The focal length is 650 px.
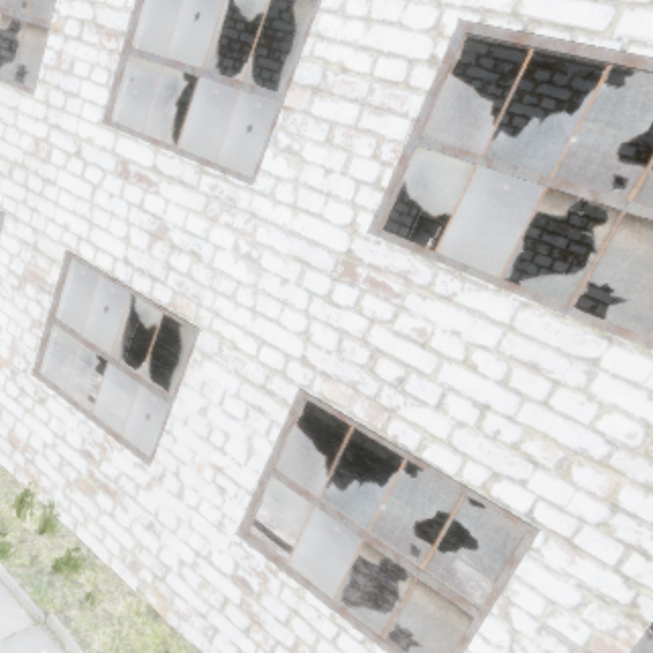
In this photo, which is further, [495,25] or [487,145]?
[487,145]

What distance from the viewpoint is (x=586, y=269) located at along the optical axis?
15172 millimetres

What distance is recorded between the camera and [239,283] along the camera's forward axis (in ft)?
26.3

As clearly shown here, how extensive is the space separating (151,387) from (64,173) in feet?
11.7

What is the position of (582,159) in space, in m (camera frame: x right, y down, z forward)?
(5.21, -3.37, 15.33)

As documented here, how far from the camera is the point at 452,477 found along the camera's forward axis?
22.1 feet

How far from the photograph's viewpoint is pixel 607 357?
6.18 meters

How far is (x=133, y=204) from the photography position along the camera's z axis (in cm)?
885

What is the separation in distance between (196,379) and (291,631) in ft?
11.0

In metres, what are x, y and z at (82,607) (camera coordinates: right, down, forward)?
(-3.25, 3.76, 7.92)

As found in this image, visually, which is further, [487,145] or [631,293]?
[487,145]

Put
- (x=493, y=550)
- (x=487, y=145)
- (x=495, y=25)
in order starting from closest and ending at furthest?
(x=495, y=25), (x=493, y=550), (x=487, y=145)

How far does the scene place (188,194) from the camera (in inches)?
331

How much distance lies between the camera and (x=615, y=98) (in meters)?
15.1

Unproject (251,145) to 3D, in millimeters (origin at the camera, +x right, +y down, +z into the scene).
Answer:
(-2305, -5065, 19235)

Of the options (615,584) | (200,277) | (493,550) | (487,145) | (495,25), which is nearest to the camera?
(615,584)

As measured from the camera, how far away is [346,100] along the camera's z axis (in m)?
7.43

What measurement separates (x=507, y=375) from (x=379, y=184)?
2377 millimetres

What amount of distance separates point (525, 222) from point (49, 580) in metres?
12.5

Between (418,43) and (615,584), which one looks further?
(418,43)

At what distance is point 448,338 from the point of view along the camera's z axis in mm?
6815

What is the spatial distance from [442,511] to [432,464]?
30.6 ft

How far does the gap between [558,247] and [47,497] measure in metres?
11.8
